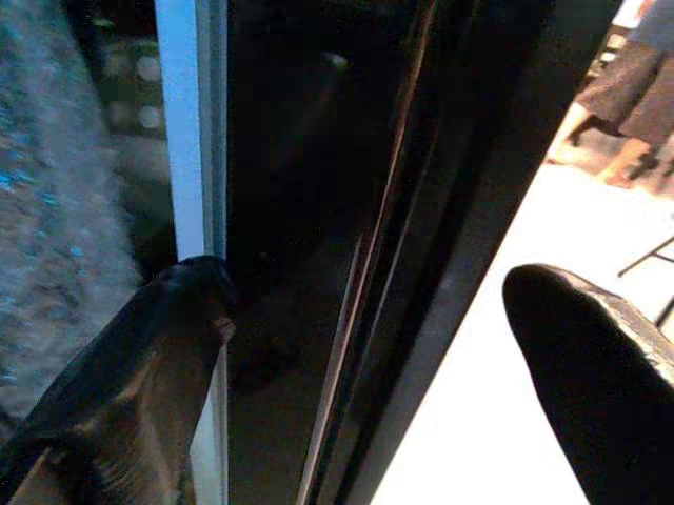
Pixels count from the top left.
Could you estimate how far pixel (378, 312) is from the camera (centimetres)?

11 centimetres

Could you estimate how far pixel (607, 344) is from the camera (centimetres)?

7 centimetres

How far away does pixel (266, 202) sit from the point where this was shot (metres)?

0.09 metres

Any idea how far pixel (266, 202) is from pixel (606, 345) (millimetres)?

67 millimetres

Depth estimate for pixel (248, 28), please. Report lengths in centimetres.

7 centimetres

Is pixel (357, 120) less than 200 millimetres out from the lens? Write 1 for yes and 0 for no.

1

